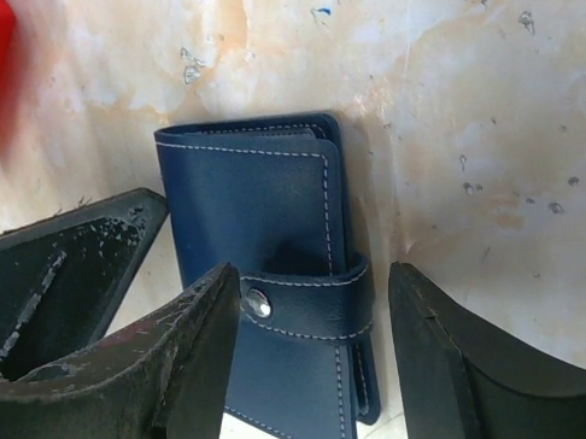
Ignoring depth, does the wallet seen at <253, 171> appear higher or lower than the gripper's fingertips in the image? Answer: higher
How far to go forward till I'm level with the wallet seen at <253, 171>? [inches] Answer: 0.9
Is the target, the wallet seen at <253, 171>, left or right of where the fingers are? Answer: left
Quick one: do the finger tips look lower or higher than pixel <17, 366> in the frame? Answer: higher
